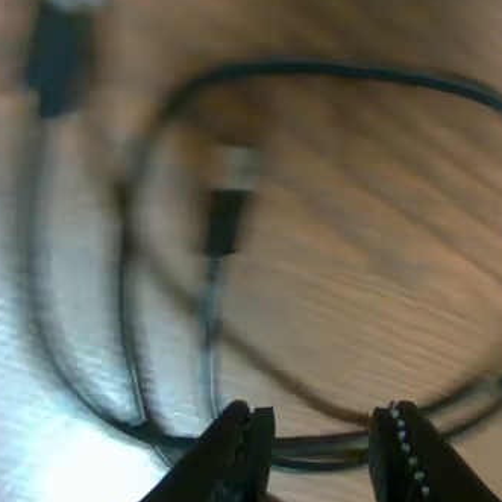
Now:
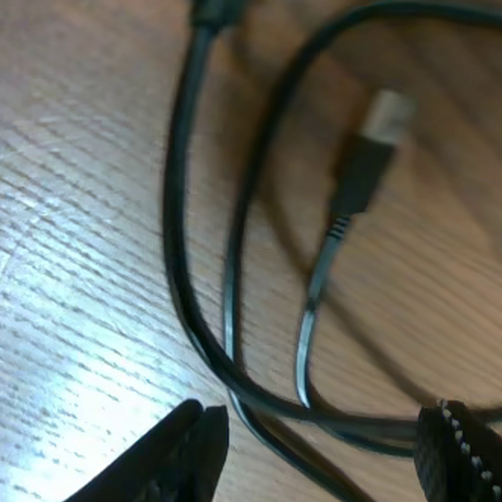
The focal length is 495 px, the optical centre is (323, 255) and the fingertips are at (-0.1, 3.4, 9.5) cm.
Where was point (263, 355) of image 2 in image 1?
[168, 400]
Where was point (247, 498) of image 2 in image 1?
out of view
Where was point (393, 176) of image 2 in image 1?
[261, 217]
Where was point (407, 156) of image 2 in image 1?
[271, 199]
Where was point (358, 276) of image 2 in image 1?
[246, 312]
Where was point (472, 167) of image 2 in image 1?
[333, 197]
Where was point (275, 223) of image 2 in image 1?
[157, 275]
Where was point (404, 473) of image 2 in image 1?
[334, 487]
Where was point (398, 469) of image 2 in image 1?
[327, 484]
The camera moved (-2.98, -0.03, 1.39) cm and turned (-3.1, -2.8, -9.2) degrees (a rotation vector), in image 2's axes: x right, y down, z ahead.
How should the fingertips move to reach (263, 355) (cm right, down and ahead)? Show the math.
In image 1: (168, 400)
Lens distortion: small
Corrected for the turn = (168, 400) rotated by (3.1, 2.8, 9.2) degrees = (178, 346)
Parallax in x = 178 − 263 = -85 px
Pixels from centre = 178 − 323 = -145 px
Depth = (focal length × move right − pixels from centre × move ahead) / parallax = (495 × (-2.98) − (-145) × 1.39) / (-85) = (-1475.1 − (-201.55)) / (-85) = -1273.55 / (-85) = 15.0 cm
Right of the camera = (x − centre x) × depth / focal length = (263 − 323) × 15.0 / 495 = -1.8 cm
Down from the camera = (y − centre y) × depth / focal length = (355 − 255) × 15.0 / 495 = 3.0 cm
Offset = (right, down, depth) − fingertips = (-1.8, 3.0, 15.0) − (-0.1, 3.4, 9.5) = (-1.7, -0.4, 5.5) cm
Is that point where the fingertips would close? no
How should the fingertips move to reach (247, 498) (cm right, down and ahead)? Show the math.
In image 1: out of view, so can't triangulate
Estimated depth ≈ 16.7 cm
Right of the camera = (x − centre x) × depth / focal length = (247 − 323) × 16.7 / 495 = -2.6 cm
Down from the camera = (y − centre y) × depth / focal length = (498 − 255) × 16.7 / 495 = 8.2 cm
Offset = (right, down, depth) − fingertips = (-2.6, 8.2, 16.7) − (-0.1, 3.4, 9.5) = (-2.5, 4.8, 7.2) cm
Is that point where the fingertips would close? no
